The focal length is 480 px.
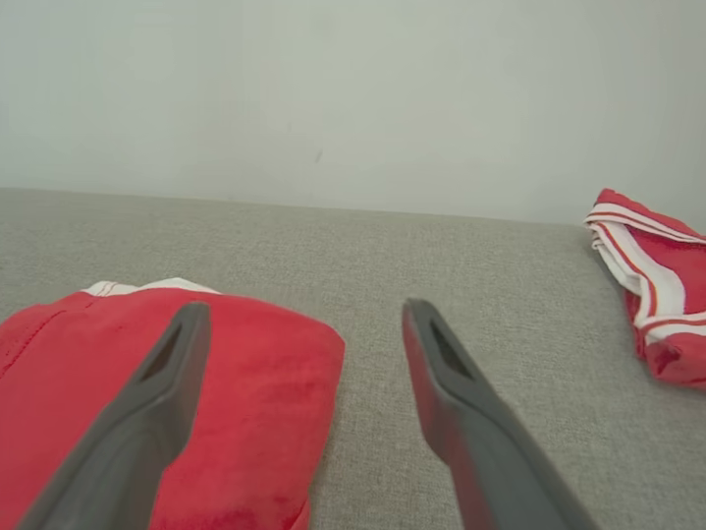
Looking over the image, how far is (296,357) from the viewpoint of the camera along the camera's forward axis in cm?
19.7

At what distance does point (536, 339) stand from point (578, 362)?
0.026 metres

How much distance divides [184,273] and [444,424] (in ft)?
0.917

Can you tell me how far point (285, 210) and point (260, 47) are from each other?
0.211m

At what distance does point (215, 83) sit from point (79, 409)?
1.532 feet

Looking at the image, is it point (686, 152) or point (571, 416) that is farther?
point (686, 152)

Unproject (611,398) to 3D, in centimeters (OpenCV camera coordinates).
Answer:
(13.2, 6.8, 24.6)

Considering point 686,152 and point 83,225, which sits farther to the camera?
point 686,152

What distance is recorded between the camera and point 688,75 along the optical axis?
49.1 cm

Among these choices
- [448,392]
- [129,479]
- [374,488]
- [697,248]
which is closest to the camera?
[129,479]

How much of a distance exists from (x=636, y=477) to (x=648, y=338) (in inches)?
3.21

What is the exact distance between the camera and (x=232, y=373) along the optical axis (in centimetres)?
18.6

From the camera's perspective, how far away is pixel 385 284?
32.7cm

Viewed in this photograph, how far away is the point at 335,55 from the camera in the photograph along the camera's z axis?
1.726 ft

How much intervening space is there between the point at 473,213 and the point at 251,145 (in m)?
0.279

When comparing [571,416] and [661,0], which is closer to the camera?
[571,416]

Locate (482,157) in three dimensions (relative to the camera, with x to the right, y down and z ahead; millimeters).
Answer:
(144, -119, 557)

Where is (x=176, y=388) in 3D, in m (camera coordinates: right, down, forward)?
(-0.032, 0.022, 0.084)

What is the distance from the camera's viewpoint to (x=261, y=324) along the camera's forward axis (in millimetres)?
204

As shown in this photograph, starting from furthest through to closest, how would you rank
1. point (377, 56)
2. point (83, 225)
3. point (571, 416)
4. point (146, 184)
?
point (146, 184) → point (377, 56) → point (83, 225) → point (571, 416)

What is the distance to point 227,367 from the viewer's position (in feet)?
0.616

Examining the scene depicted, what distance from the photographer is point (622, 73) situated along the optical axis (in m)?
0.498

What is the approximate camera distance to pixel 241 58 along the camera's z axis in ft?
1.771
